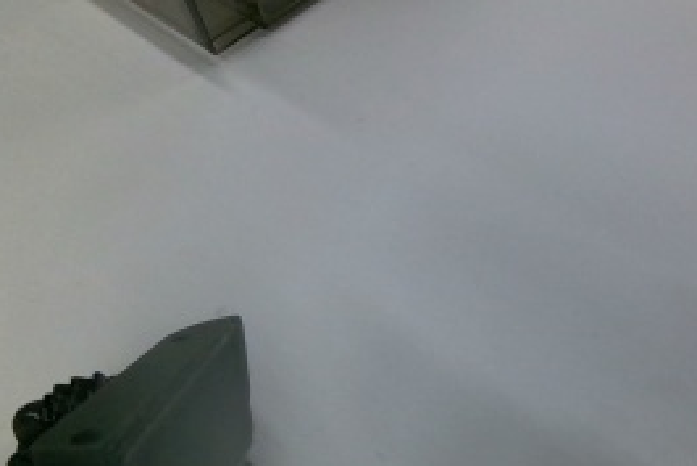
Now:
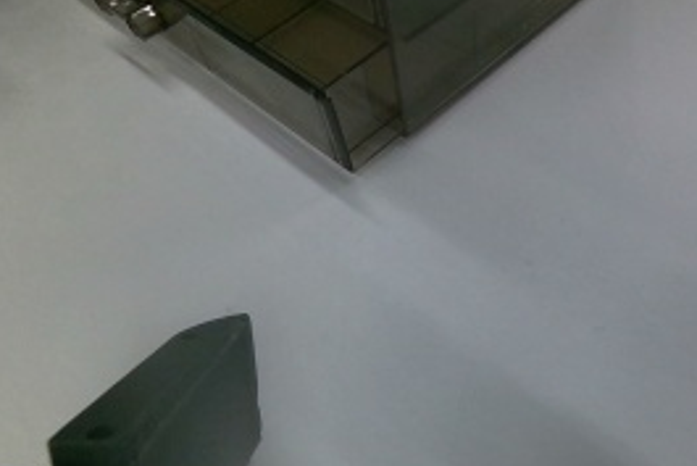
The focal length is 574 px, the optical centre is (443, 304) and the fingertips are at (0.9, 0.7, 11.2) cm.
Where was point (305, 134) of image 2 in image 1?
[172, 25]
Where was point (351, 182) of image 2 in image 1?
[215, 65]
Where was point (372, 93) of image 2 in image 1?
out of view
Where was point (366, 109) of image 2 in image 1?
[230, 5]
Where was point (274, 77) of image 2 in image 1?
out of view
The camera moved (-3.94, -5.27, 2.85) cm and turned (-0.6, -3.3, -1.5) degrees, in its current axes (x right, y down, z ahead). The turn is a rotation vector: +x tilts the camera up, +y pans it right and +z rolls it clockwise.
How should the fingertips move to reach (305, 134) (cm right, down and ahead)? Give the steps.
Match in image 1: (172, 25)
Lens distortion: small
Corrected for the turn = (172, 25) rotated by (0.6, 3.3, 1.5) degrees = (217, 18)
Shift in y = 18 - 134 = -116 px
Pixels from centre = 18 - 304 = -286 px
Depth = (focal length · move down - pixels from centre · move ahead) / shift = (574 · (-5.27) - (-286) · 2.85) / (-116) = (-3024.98 - (-815.1)) / (-116) = -2209.88 / (-116) = 19.1 cm
Right of the camera = (x - centre x) · depth / focal length = (305 - 443) · 19.1 / 574 = -4.6 cm
Down from the camera = (y - centre y) · depth / focal length = (134 - 304) · 19.1 / 574 = -5.7 cm
Offset = (right, down, depth) - fingertips = (-4.6, -5.7, 19.1) - (0.9, 0.7, 11.2) = (-5.5, -6.4, 7.9) cm
Between the fingers? no
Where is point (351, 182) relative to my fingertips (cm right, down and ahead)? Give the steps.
Match in image 1: (215, 65)
Lens distortion: small
Corrected for the turn = (215, 65) rotated by (0.6, 3.3, 1.5) degrees = (258, 58)
Shift in y = 58 - 182 = -124 px
Pixels from centre = 58 - 304 = -246 px
Depth = (focal length · move down - pixels from centre · move ahead) / shift = (574 · (-5.27) - (-246) · 2.85) / (-124) = (-3024.98 - (-701.1)) / (-124) = -2323.88 / (-124) = 18.7 cm
Right of the camera = (x - centre x) · depth / focal length = (351 - 443) · 18.7 / 574 = -3.0 cm
Down from the camera = (y - centre y) · depth / focal length = (182 - 304) · 18.7 / 574 = -4.0 cm
Offset = (right, down, depth) - fingertips = (-3.0, -4.0, 18.7) - (0.9, 0.7, 11.2) = (-3.9, -4.7, 7.5) cm
Between the fingers? no
